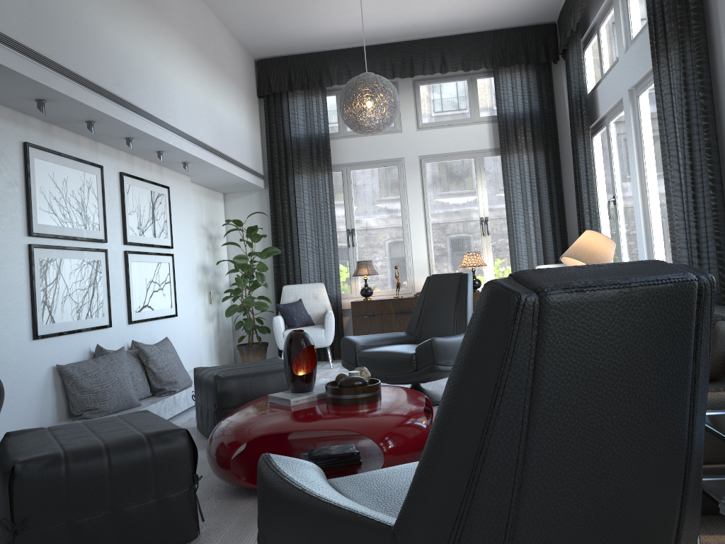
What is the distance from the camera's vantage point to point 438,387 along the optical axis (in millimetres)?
4519

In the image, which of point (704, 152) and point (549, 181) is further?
point (549, 181)

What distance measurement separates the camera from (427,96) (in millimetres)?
6735

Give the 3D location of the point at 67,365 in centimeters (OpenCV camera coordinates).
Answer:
(-169, 68, 359)

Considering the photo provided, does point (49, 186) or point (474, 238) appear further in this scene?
point (474, 238)

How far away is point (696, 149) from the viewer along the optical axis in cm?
336

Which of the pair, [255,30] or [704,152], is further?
[255,30]

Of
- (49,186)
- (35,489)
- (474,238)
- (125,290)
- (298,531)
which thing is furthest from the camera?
(474,238)

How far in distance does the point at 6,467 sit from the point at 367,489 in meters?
1.19

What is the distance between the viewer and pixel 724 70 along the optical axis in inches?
125

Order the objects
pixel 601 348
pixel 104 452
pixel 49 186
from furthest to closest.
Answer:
pixel 49 186, pixel 104 452, pixel 601 348

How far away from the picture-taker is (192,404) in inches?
176

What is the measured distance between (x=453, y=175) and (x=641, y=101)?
235 centimetres

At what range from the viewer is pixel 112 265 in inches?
169

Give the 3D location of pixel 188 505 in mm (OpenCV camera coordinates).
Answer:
(-572, 851, 2065)

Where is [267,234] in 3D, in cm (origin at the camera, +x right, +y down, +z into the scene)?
(-104, -14, 687)

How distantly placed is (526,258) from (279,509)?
5.51 metres

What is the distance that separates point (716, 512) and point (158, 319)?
4.01 meters

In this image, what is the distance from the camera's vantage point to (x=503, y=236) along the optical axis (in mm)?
6574

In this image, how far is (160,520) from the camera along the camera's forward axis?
2.00 meters

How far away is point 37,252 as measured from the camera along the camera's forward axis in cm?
348

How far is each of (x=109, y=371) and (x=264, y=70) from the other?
160 inches

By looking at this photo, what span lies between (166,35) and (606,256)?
341 centimetres
